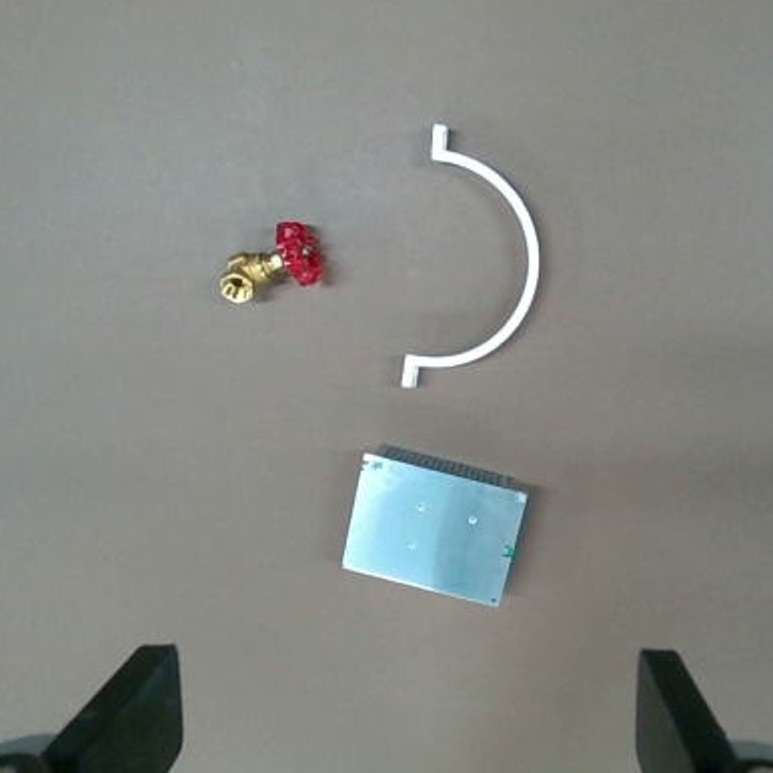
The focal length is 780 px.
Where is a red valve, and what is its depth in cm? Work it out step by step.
Position in the image: (297, 245)
Endpoints: (288, 222), (313, 283)
Size in the image = √((313 - 288)² + (283 - 222)²) = 66 px
Real size ≈ 4.9 cm
Distance from the camera = focal length × real size / size in the image = 780 × 4.9 / 66 = 57.9 cm
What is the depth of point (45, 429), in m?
0.663
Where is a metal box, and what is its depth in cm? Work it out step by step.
Position in the image: (435, 525)
Endpoints: (356, 504), (515, 545)
Size in the image = √((515 - 356)² + (545 - 504)²) = 164 px
Real size ≈ 12.9 cm
Distance from the camera = focal length × real size / size in the image = 780 × 12.9 / 164 = 61.4 cm
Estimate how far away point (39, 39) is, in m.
0.602
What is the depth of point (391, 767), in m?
0.688
